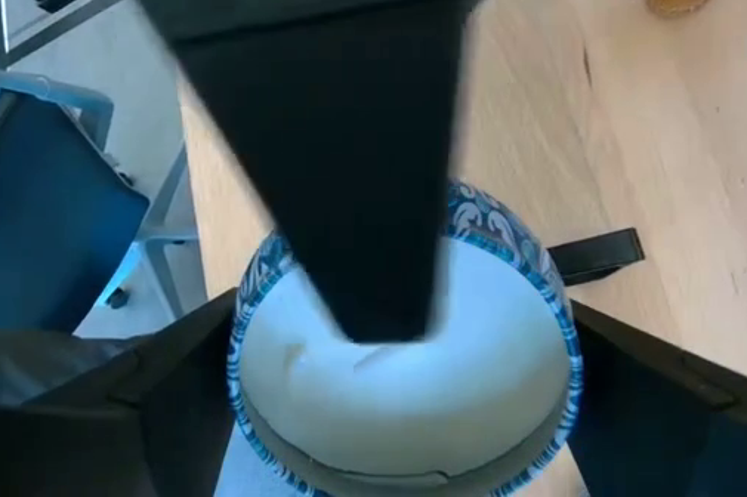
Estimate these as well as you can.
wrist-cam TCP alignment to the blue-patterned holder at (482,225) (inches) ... right by 0; up by 1
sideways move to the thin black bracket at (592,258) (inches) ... right by 3
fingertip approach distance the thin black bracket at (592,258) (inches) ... 2
